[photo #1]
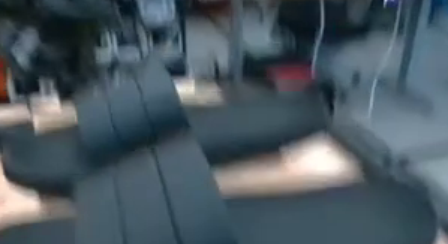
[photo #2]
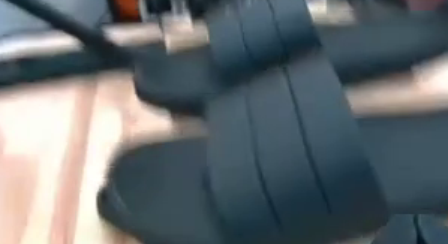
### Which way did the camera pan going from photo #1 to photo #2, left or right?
left

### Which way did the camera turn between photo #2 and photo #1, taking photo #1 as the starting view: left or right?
left

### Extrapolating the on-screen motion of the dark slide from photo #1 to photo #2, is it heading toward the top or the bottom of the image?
the top

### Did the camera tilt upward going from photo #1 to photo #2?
no

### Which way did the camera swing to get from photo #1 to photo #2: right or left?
left

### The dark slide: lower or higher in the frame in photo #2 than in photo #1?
higher

